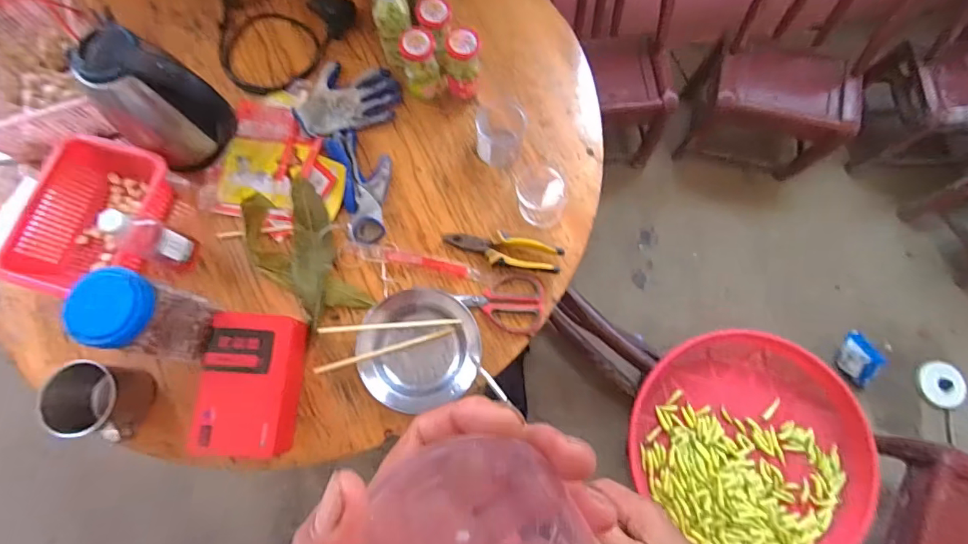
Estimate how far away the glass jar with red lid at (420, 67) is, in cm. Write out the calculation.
Edges: (413, 27), (428, 99)
Actual span: about 13.0 cm
Apparent span = sqrt((428 - 413)^2 + (99 - 27)^2) = 74 px
Focal length: about 470 px
Depth = focal length * actual span / apparent span = 470 * 13.0 / 74 = 82.6 cm
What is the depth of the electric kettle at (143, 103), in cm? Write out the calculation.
Edges: (78, 41), (222, 154)
Actual span: about 28.9 cm
Apparent span = sqrt((222 - 78)^2 + (154 - 41)^2) = 183 px
Depth = focal length * actual span / apparent span = 470 * 28.9 / 183 = 74.2 cm
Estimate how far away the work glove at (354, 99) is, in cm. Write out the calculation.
Edges: (293, 110), (401, 91)
Actual span: about 20.4 cm
Apparent span = sqrt((401 - 293)^2 + (110 - 91)^2) = 110 px
Depth = focal length * actual span / apparent span = 470 * 20.4 / 110 = 87.2 cm
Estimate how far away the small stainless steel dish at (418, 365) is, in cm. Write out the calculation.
Edges: (354, 351), (482, 351)
Actual span: about 20.1 cm
Apparent span = 482 - 354 = 128 px
Depth = focal length * actual span / apparent span = 470 * 20.1 / 128 = 73.8 cm
